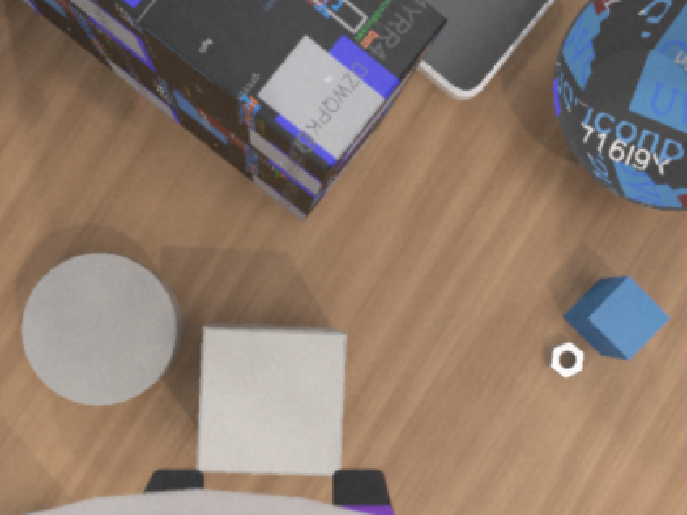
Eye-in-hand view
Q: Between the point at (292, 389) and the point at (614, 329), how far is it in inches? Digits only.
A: 5
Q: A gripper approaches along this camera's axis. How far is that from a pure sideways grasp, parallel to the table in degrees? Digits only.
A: 83
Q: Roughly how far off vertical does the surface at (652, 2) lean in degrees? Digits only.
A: 40
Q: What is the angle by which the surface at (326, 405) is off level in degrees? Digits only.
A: 0
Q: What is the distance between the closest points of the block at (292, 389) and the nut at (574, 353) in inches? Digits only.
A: 4
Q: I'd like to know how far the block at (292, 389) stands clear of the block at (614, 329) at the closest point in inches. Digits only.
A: 4
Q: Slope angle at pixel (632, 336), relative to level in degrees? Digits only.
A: 0
